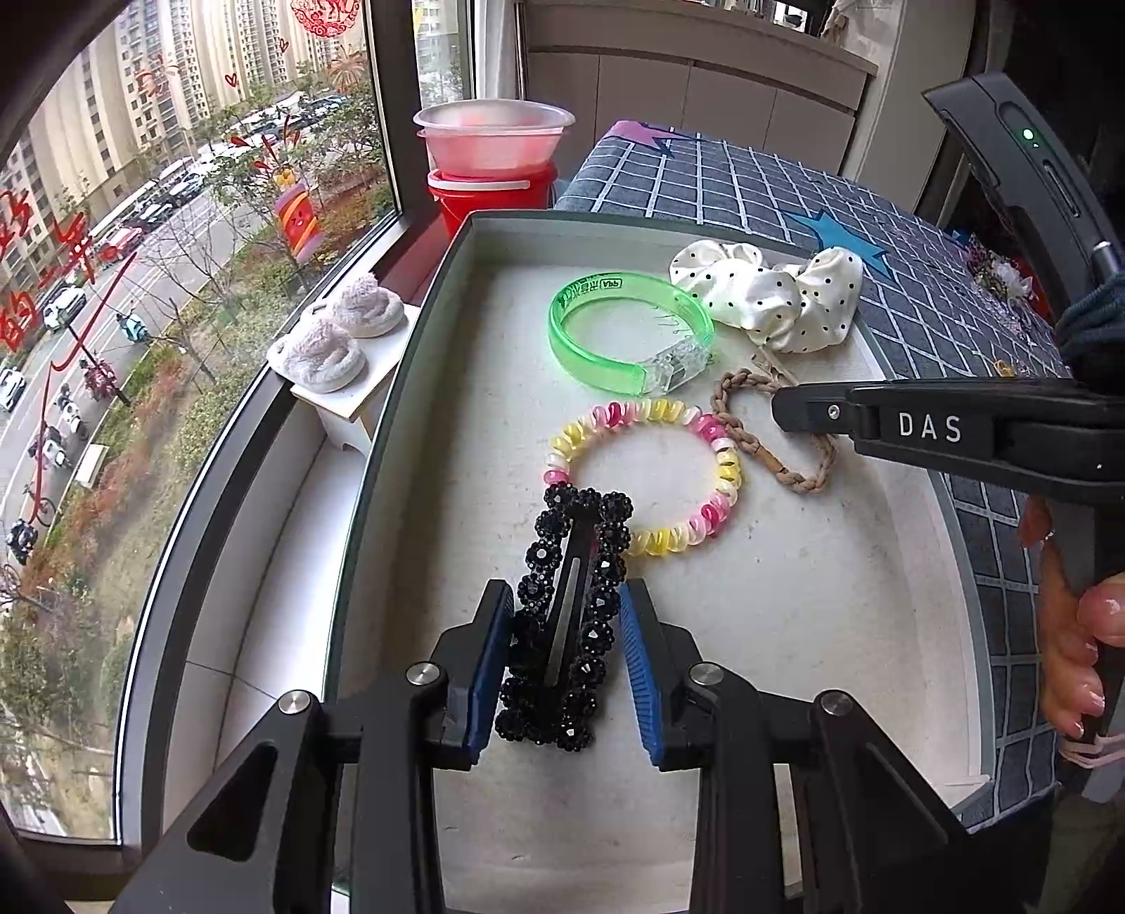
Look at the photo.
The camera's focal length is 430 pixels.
deeper of the shallow white-lined tray @ (837, 588) and the pink bowl: pink bowl
